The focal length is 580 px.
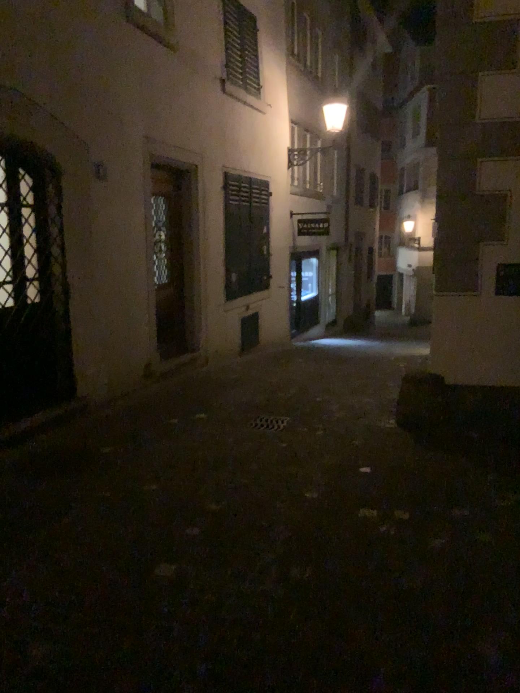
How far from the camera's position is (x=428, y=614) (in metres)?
2.45

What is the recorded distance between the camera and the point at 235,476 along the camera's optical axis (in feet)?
13.5

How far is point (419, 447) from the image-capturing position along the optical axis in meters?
4.59

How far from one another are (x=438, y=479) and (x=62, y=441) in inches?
117

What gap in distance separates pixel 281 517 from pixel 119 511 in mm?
991

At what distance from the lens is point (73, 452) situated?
4578 millimetres

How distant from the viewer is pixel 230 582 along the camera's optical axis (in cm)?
278

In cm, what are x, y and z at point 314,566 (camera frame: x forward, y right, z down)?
(289, 27, 113)

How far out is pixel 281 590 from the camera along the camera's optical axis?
2.68m

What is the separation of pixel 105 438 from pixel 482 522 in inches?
120

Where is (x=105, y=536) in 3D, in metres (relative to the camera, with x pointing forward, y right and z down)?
(3.24, -0.85, 1.10)

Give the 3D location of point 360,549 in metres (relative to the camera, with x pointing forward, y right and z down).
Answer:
(3.03, 0.53, 1.10)

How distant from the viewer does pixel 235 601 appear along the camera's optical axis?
2611 mm

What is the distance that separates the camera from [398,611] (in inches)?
98.0

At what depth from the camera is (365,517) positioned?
3.41m
